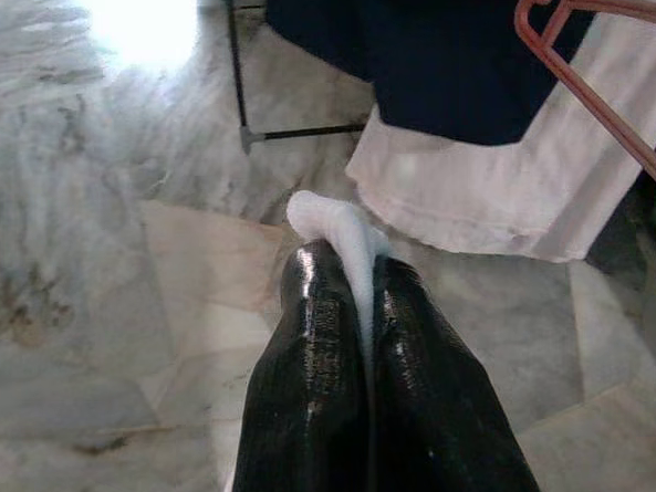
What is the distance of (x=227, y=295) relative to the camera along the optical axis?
33.13 inches

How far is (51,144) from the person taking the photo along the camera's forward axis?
1035mm

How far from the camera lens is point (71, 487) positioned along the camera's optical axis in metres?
0.647

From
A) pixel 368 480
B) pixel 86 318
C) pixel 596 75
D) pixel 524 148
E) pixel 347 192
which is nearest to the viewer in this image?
pixel 368 480

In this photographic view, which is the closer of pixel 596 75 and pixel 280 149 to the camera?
pixel 596 75

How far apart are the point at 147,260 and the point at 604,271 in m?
0.930

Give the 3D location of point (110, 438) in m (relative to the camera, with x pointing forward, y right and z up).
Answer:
(0.692, -0.338, -0.299)

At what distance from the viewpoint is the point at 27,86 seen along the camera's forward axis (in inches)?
45.62

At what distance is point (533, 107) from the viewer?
0.505 m

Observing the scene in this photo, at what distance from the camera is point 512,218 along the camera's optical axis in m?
0.770

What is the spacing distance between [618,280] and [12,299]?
1181mm

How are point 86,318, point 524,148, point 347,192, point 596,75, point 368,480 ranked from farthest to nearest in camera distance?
point 347,192 > point 86,318 > point 524,148 > point 596,75 > point 368,480

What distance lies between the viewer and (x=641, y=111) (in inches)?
22.95

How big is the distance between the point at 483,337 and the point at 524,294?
14.0 cm

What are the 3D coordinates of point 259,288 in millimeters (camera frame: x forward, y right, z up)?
(854, -129, -80)

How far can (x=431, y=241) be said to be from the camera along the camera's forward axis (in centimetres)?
87.5

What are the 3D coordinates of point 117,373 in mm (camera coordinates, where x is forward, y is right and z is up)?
(753, -354, -215)

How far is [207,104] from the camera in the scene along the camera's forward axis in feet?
3.810

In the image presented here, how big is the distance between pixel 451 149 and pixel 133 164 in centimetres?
70.9

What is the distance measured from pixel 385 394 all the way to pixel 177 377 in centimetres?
76.8

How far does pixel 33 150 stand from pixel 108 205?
10.42 inches

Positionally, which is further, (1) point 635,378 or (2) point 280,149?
(2) point 280,149

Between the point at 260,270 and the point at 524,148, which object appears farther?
the point at 260,270
